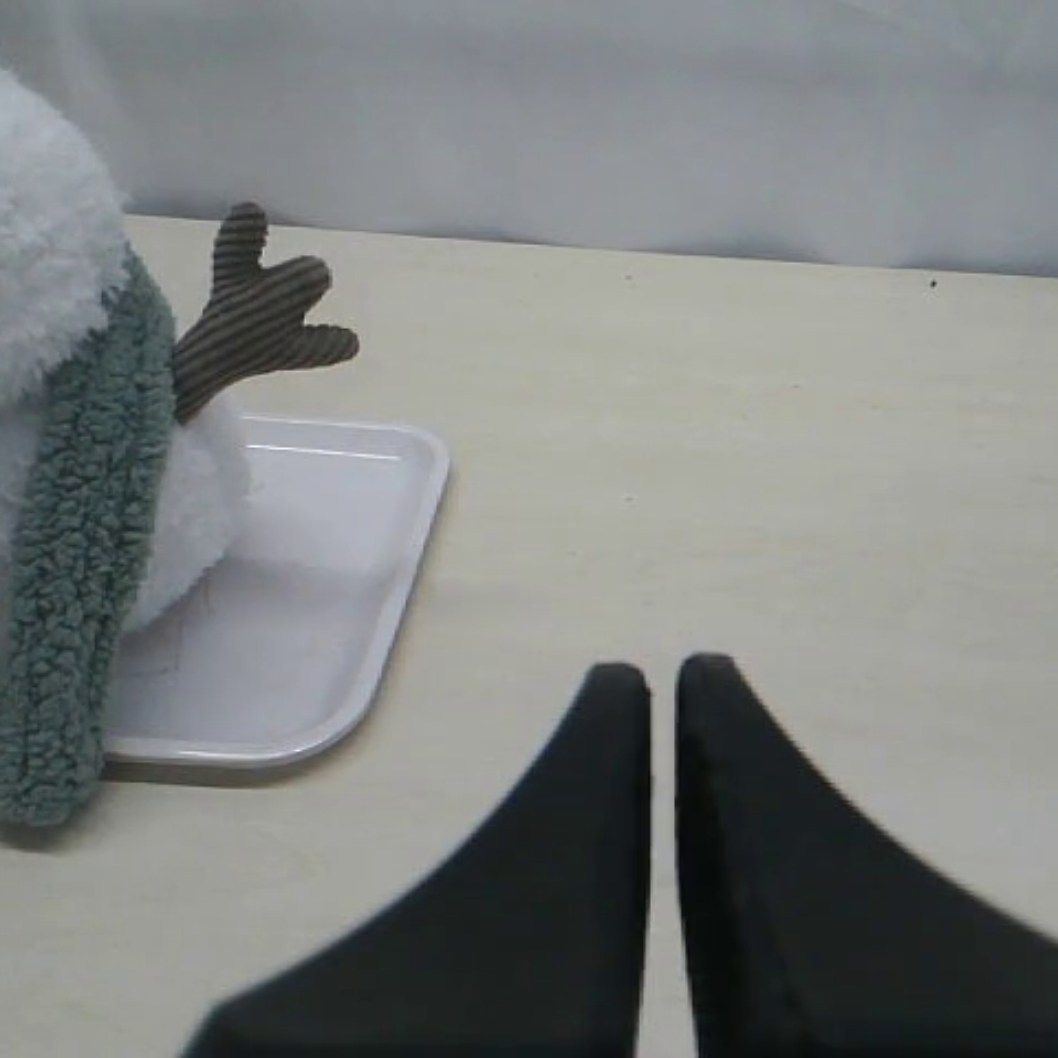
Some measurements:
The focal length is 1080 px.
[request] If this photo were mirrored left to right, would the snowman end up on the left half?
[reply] no
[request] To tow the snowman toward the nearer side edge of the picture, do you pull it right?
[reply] no
